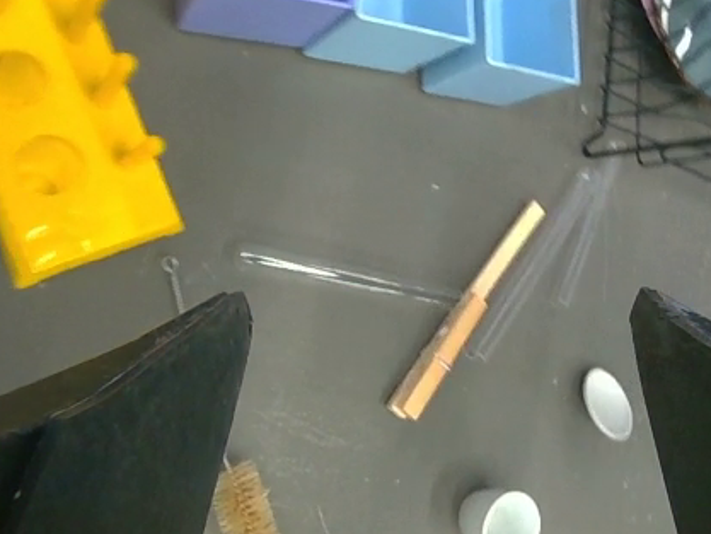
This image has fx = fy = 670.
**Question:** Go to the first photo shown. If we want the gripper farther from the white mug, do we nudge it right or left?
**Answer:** Left.

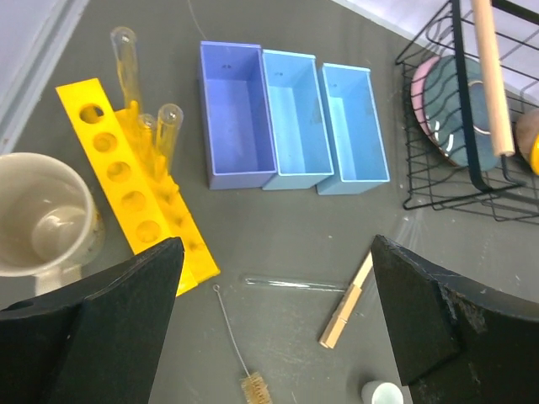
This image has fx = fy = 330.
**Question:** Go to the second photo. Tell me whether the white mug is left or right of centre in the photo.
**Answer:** Left.

